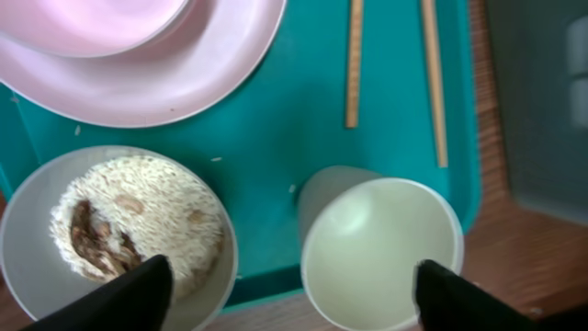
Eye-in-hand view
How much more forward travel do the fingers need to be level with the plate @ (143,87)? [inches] 4.3in
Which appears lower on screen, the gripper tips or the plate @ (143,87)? the gripper tips
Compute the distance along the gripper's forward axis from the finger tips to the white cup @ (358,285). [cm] 5.1cm
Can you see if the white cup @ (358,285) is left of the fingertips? no
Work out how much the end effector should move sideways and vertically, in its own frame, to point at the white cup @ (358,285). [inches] right by 1.4in, down by 2.4in
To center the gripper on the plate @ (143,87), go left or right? left
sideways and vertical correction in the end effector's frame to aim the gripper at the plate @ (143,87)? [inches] left by 3.5in, up by 1.4in
